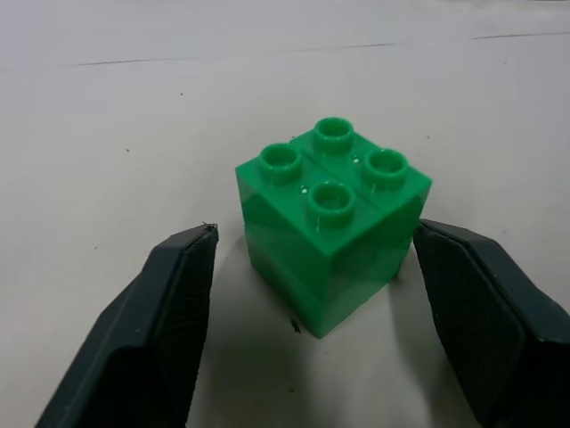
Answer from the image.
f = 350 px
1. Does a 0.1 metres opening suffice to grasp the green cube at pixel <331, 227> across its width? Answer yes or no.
yes
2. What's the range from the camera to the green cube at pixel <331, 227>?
2.8 inches from the camera.
